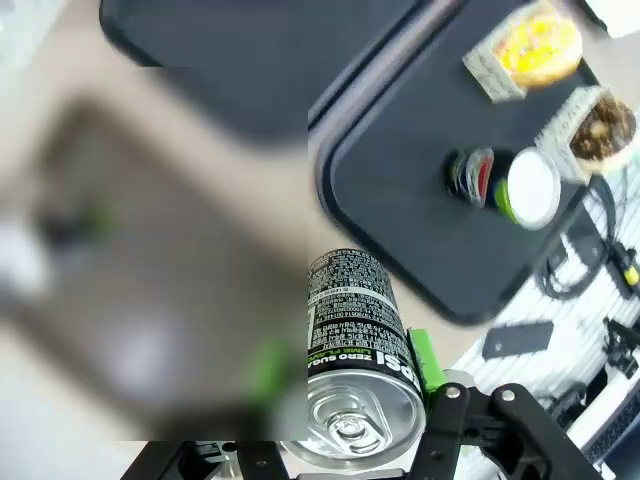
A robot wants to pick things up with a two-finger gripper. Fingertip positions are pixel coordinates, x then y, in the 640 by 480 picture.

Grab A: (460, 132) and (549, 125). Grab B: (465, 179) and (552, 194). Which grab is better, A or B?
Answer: B

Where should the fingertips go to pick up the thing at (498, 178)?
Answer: [[504, 232], [520, 137]]

